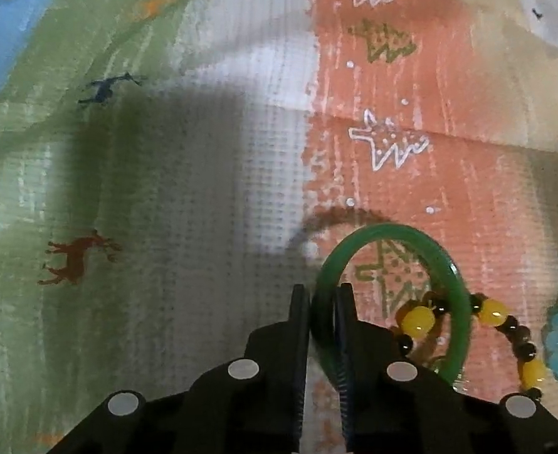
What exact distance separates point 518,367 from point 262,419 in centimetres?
14.7

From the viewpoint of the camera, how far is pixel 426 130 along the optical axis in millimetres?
193

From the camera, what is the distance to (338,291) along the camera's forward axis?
120 mm

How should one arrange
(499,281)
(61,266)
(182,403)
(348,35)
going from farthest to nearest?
(348,35), (499,281), (61,266), (182,403)

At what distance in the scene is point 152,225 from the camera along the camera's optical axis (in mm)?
158

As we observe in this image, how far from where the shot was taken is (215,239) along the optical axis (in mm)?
160

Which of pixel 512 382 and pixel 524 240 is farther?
pixel 524 240

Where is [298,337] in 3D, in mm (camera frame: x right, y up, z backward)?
(5, -28, -96)

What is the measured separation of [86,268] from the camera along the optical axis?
148 millimetres

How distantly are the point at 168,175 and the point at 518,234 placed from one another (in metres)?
0.180

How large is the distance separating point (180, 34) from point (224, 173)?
9.2cm

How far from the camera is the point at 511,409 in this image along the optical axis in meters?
0.062

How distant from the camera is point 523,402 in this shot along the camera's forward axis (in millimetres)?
62

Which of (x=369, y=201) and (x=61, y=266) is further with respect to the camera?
(x=369, y=201)

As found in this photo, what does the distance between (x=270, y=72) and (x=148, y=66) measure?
6.4 cm

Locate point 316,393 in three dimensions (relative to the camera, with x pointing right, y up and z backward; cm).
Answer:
(1.3, -6.6, -14.2)

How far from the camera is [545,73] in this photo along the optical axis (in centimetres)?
22.6

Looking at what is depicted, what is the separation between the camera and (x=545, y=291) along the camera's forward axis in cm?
16.8

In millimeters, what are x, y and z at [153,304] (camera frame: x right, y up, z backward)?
(-51, -31, -147)

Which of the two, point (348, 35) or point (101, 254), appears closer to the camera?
point (101, 254)

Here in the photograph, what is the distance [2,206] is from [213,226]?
106mm

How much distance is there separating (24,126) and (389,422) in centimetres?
20.3

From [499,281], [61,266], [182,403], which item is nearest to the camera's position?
[182,403]
